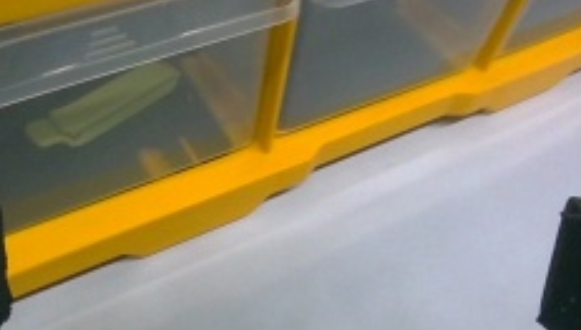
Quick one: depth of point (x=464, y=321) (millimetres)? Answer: 211 mm
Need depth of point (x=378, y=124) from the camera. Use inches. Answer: 9.5 in
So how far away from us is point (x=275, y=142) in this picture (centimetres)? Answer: 22.0 cm
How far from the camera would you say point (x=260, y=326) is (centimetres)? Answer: 19.5 cm
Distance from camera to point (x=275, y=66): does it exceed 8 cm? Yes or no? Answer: Yes
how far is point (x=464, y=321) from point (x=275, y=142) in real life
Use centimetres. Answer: 9.9 cm
